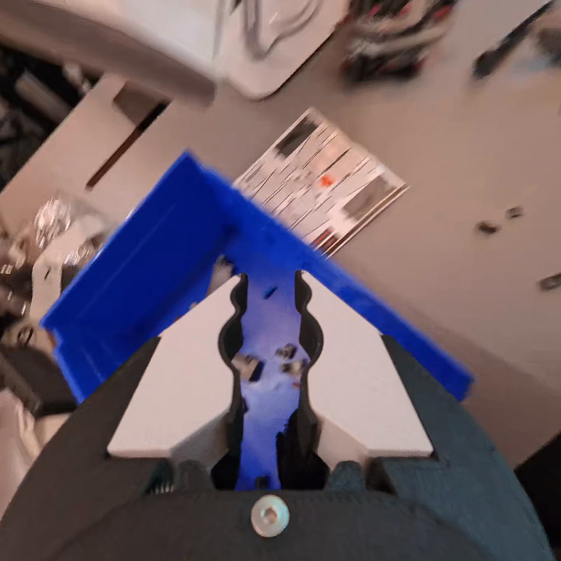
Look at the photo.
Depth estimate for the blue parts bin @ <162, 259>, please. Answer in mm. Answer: Around 322 mm.
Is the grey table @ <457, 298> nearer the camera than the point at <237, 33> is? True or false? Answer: true
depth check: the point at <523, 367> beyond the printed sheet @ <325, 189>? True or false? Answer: false
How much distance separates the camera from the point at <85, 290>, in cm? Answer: Roughly 28.2 cm.
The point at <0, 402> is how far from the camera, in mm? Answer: Depth: 357 mm.
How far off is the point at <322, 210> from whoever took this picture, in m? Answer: About 0.333 m from the camera.
